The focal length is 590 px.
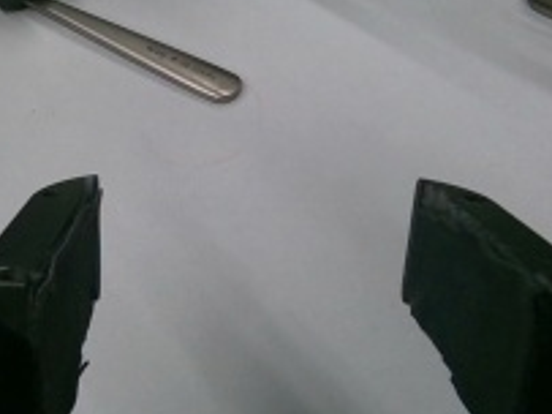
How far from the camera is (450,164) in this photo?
0.560 feet

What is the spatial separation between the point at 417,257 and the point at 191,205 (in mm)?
83

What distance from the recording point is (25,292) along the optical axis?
64mm

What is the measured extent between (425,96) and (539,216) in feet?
0.158

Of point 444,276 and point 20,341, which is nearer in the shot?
point 20,341

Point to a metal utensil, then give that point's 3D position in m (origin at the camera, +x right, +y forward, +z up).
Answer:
(145, 55), at (-0.046, 0.203, 0.053)

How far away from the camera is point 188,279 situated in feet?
0.515

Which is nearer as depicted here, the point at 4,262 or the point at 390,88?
the point at 4,262

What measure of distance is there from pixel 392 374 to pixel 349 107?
0.081m

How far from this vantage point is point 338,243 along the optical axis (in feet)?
0.525

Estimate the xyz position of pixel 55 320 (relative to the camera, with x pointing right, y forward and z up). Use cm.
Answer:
(-2.7, 7.1, -1.4)

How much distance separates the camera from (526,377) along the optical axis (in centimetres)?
7.5

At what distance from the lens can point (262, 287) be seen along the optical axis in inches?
6.09

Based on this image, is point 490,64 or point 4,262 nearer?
point 4,262

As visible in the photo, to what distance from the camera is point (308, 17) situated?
0.208 metres

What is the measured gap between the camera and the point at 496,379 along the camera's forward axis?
80 millimetres

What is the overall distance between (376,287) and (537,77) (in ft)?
0.278

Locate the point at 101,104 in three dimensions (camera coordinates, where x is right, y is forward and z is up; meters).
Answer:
(-0.059, 0.193, 0.035)
